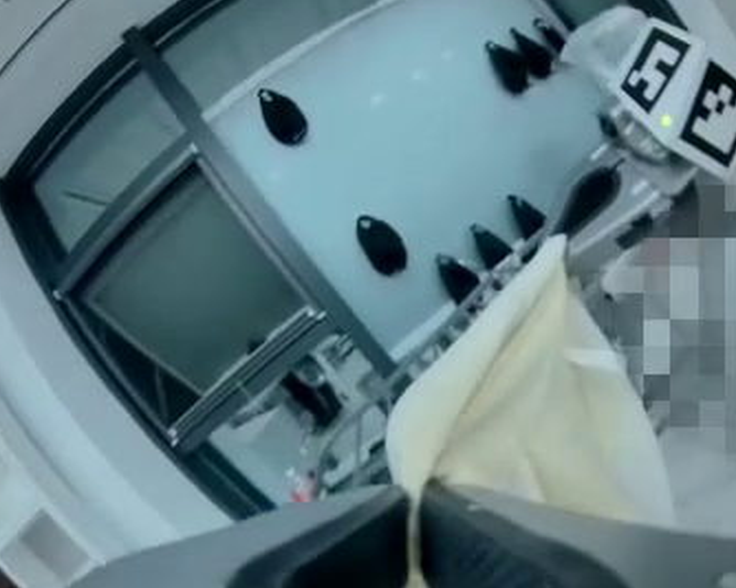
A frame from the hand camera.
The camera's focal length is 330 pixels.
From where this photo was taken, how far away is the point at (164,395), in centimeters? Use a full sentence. Looking through the camera, the point at (164,395) is about 132.1cm away.
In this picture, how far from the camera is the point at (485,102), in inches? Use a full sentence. The z-distance from the camera to the point at (485,102) is 50.3in.
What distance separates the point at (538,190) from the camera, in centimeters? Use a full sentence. The camera is separated from the point at (538,190) by 131.3cm.
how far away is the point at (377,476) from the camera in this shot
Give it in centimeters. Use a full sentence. From the lens, the point at (377,476) is about 120.9cm away.
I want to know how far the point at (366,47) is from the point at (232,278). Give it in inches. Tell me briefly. Straight-line distance, the point at (366,47) to the point at (232,278): 44.2in.
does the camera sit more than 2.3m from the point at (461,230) no
